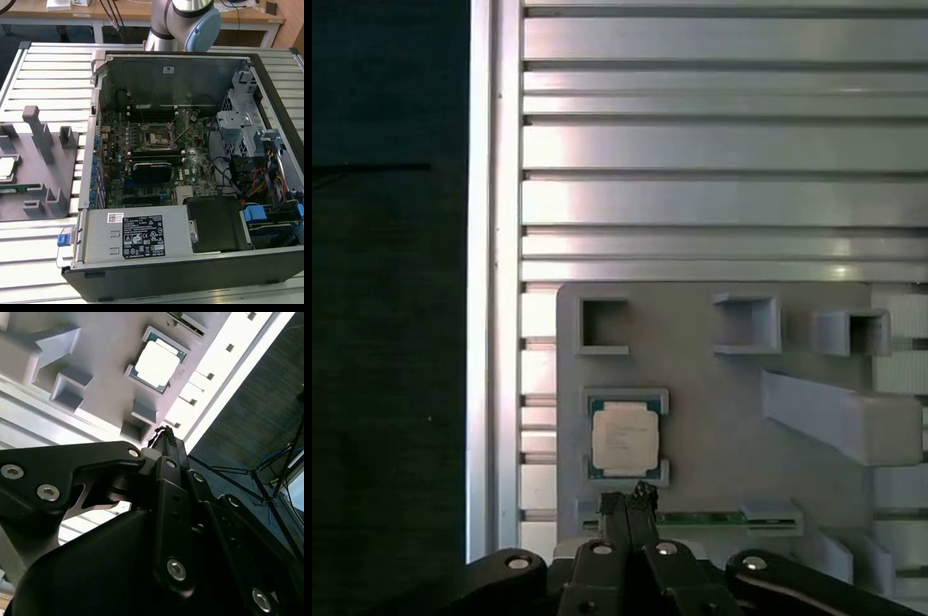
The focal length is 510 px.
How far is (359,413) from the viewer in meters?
1.16

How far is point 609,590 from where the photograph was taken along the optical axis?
0.304ft

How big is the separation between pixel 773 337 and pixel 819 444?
0.314 ft

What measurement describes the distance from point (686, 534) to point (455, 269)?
38.25 inches

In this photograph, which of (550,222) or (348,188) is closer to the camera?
(550,222)

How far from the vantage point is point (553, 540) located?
0.34 m

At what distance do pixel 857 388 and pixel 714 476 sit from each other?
0.12m

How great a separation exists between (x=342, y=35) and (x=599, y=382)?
1296 mm

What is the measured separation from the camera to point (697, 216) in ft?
1.19

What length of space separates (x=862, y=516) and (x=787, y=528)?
0.217ft

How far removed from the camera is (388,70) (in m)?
1.20

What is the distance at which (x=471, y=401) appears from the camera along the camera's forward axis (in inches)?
13.74

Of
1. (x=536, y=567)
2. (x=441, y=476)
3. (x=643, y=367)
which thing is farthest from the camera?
(x=441, y=476)

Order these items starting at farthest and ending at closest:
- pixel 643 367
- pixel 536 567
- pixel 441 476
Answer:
1. pixel 441 476
2. pixel 643 367
3. pixel 536 567

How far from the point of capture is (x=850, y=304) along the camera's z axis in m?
0.36

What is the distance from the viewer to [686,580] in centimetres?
9.9

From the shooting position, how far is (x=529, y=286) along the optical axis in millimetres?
360

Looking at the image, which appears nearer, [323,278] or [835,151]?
[835,151]

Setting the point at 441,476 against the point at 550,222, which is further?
the point at 441,476

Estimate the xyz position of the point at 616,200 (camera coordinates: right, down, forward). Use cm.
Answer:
(-0.3, -7.6, 36.1)

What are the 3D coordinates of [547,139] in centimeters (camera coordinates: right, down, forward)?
(-5.2, -12.0, 36.2)

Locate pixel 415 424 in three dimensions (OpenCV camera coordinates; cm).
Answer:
(-47.9, 27.2, 115.8)

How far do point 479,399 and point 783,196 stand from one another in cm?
25.8
